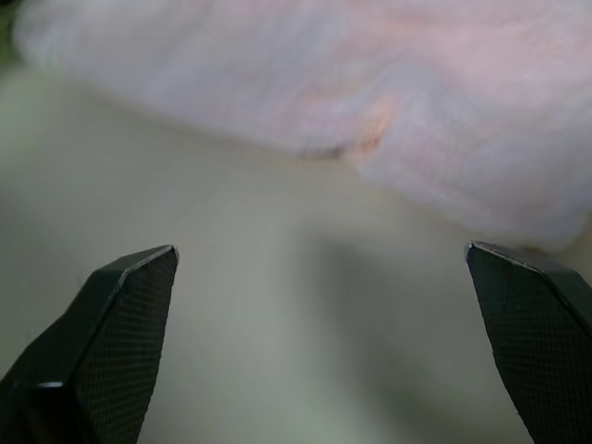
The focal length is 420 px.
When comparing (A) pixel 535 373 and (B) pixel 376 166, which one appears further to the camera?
(B) pixel 376 166

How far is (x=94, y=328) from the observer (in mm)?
60

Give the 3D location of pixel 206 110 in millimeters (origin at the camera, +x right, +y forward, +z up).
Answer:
(-46, 212, 57)

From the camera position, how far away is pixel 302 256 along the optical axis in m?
0.149

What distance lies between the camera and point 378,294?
0.426 ft

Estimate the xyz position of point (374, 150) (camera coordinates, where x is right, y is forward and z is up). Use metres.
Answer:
(0.029, 0.155, 0.027)

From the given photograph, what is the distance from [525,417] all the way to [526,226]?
2.39 inches

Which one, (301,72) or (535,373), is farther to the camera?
(301,72)

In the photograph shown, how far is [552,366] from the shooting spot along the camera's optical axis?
0.227 ft

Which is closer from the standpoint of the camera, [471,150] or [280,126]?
[471,150]

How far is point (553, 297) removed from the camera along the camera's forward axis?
69 millimetres

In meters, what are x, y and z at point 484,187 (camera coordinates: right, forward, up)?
(0.058, 0.129, 0.011)

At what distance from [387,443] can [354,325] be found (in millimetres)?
34

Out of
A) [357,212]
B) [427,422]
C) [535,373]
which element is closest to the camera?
[535,373]

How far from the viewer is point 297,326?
136 millimetres

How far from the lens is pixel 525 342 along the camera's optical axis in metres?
0.077

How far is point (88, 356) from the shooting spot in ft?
0.186

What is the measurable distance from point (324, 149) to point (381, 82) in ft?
0.115

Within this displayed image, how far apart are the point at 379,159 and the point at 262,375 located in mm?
86

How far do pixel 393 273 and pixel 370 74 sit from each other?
0.087 meters

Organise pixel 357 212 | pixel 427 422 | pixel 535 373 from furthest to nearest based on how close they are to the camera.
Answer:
pixel 357 212, pixel 427 422, pixel 535 373

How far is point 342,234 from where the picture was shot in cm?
14.7

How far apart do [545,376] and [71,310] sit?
0.079 meters
